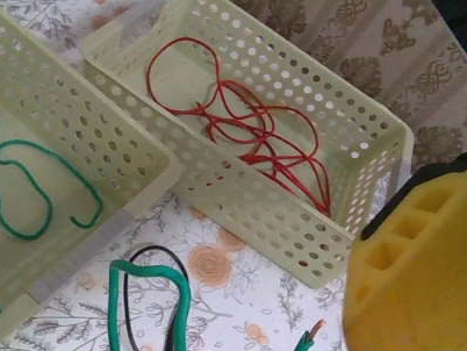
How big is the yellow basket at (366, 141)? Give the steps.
Real size ~ 29.5 cm
Edges: (101, 28), (368, 211)
Apparent size = sqrt((368 - 101)**2 + (211 - 28)**2) = 324 px
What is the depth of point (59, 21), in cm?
48.6
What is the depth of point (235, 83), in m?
0.515
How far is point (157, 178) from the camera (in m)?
0.299
